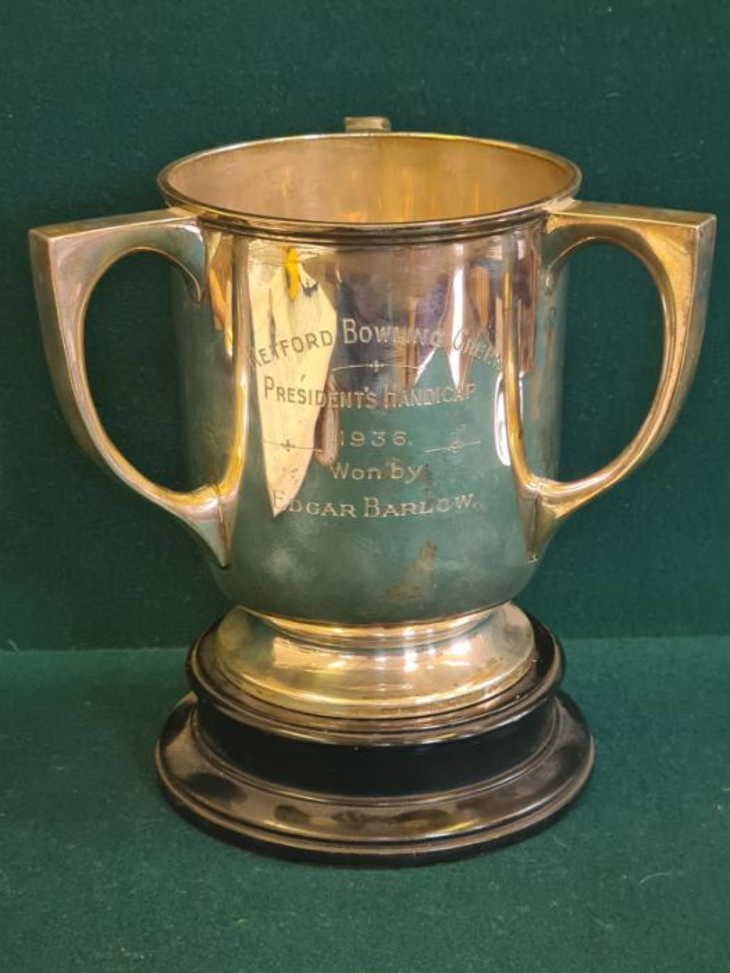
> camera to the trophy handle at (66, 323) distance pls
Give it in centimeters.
Close to 65.9 cm.
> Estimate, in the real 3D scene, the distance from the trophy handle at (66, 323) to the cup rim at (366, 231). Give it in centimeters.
Best guess: 8.7 cm.
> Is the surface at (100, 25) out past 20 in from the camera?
yes
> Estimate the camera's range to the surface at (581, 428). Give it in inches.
The camera is 31.1 in from the surface at (581, 428).
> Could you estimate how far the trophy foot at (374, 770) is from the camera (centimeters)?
The camera is 69.2 cm from the trophy foot at (374, 770).
